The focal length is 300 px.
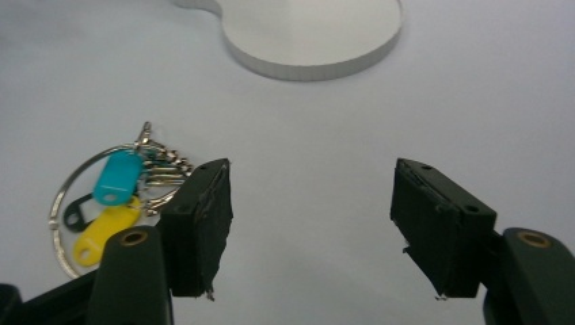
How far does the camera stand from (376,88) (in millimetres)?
232

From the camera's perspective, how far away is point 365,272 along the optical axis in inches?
6.25

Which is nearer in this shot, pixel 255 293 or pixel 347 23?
pixel 255 293

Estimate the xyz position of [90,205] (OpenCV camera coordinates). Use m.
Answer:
(-0.129, 0.028, 0.191)

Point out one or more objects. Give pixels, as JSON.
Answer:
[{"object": "key rings", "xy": [111, 197]}]

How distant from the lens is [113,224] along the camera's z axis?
0.18 m

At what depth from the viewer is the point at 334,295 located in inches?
6.04

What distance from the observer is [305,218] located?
0.18 m

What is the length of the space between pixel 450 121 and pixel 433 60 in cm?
6.7

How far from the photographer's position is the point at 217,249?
0.271ft

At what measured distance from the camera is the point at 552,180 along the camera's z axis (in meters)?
0.18

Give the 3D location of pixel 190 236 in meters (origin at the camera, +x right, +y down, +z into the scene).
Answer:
(-0.022, 0.017, 0.067)

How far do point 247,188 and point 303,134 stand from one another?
57mm

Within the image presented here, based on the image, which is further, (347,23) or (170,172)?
(347,23)

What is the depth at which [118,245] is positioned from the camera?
6.3 cm

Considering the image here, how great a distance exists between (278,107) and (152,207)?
0.376 ft

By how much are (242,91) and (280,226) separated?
0.12 meters

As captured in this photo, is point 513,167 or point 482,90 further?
point 482,90
